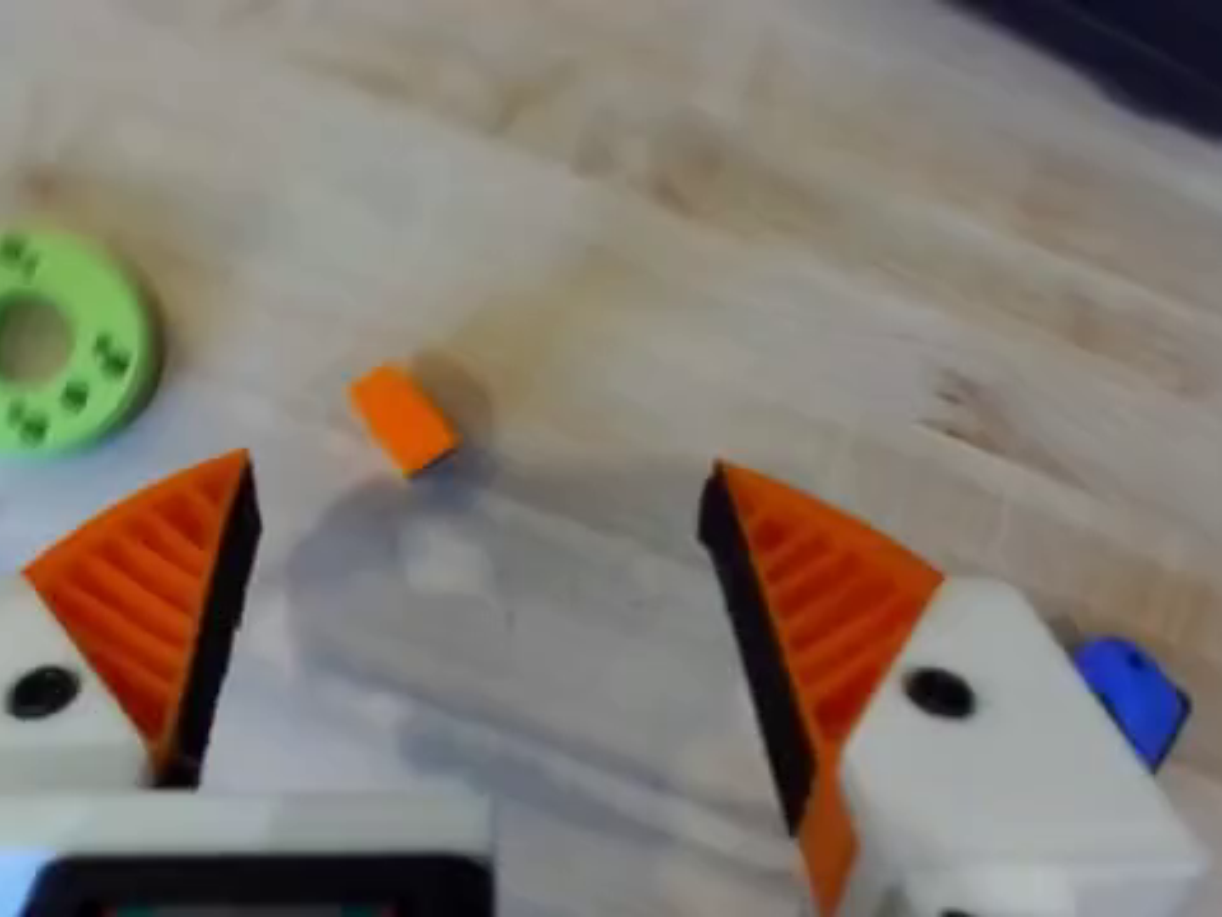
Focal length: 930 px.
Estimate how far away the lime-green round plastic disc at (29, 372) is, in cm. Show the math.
Actual size ≈ 8.2 cm
Endpoints: (29, 230), (29, 452)
Size in pixels = 452 − 230 = 222 px
Depth = focal length × actual size / size in pixels = 930 × 8.2 / 222 = 34.4 cm
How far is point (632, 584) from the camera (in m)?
0.375
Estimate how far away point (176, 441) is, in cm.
36.3
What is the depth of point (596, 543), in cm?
37.5
